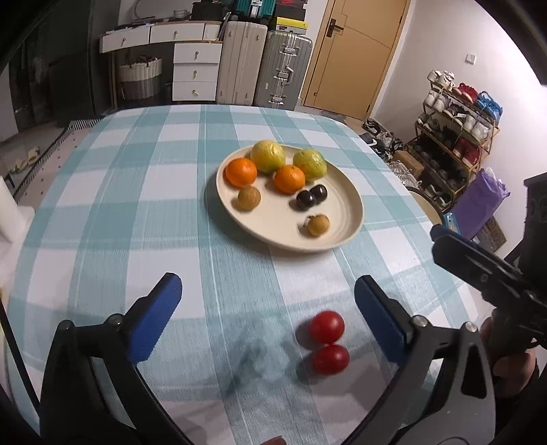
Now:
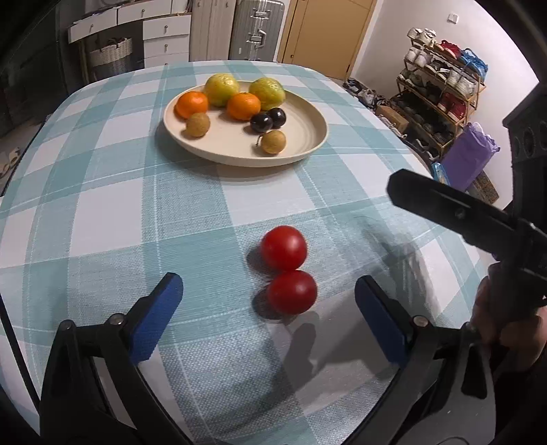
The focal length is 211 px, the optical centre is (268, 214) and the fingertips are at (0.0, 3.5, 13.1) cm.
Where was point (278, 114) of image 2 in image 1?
[320, 191]
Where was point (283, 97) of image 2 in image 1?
[325, 172]
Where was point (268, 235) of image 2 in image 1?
[315, 317]
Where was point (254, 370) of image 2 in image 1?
[296, 413]
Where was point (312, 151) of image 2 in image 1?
[351, 236]
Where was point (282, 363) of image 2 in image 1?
[317, 407]
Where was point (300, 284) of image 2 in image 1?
[337, 354]
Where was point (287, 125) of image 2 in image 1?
[327, 202]
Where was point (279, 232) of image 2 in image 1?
[324, 315]
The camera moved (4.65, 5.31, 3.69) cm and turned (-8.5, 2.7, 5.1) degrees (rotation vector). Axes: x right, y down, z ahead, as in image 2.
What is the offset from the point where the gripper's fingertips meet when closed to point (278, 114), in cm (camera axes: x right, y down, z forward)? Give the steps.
Same point in image 1: (320, 191)
Lens distortion: too large to triangulate
Depth ≈ 26.7 cm
Right of the camera ≈ 1.3 cm
Down from the camera ≈ -13.8 cm
From the fingertips = (right, down, depth) − fingertips = (1.3, -13.8, 26.7) − (0.0, 3.5, 13.1) = (1.3, -17.3, 13.6) cm
Between the fingers? no
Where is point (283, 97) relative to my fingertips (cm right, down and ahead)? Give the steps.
Same point in image 1: (325, 172)
Lens distortion: too large to triangulate
Depth ≈ 28.5 cm
Right of the camera ≈ 2.2 cm
Down from the camera ≈ -17.8 cm
From the fingertips = (right, down, depth) − fingertips = (2.2, -17.8, 28.5) − (0.0, 3.5, 13.1) = (2.2, -21.3, 15.4) cm
Between the fingers? no
